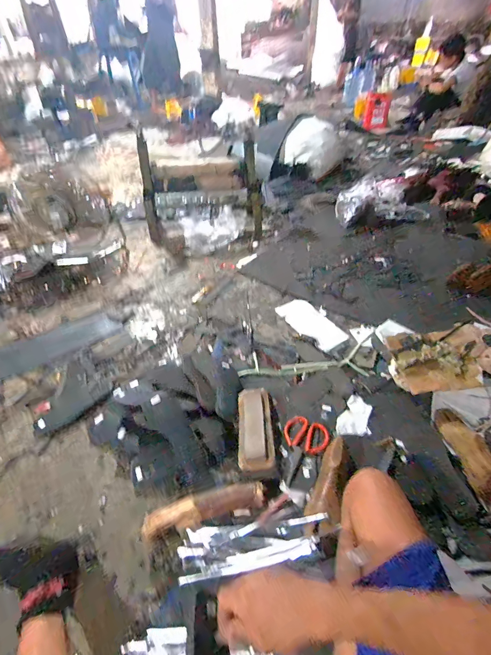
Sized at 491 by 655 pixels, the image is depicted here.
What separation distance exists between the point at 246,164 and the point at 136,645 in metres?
1.95

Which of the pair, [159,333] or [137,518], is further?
[159,333]

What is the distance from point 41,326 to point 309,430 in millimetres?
1110

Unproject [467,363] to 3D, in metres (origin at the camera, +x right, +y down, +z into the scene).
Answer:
(0.641, 0.103, 0.939)

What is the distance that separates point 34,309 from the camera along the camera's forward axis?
137.8cm

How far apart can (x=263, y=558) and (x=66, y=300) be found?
4.157ft

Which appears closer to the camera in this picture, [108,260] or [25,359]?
[25,359]

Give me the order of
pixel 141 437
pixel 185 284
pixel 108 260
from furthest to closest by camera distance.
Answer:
pixel 108 260 → pixel 185 284 → pixel 141 437

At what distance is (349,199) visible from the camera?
1.87 metres

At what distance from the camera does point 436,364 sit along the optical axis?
0.93 meters

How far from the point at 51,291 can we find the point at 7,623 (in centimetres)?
120.2

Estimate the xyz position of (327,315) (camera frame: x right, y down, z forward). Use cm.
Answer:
(31.1, -4.6, 123.5)

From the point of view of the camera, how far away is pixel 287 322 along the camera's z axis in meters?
1.27

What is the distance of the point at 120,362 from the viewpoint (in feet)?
3.72

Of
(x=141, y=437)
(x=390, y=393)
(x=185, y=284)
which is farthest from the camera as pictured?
(x=185, y=284)

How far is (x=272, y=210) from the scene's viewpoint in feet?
6.46

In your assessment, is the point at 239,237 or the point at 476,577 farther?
the point at 239,237

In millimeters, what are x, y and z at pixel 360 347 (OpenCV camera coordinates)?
(396, 67, 1117)

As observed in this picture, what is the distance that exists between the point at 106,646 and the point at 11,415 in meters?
0.69

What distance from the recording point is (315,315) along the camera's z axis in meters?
1.23

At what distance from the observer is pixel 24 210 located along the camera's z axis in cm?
157.5

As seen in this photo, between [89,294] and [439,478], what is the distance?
1.45m

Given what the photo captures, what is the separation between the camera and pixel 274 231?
1.91 m
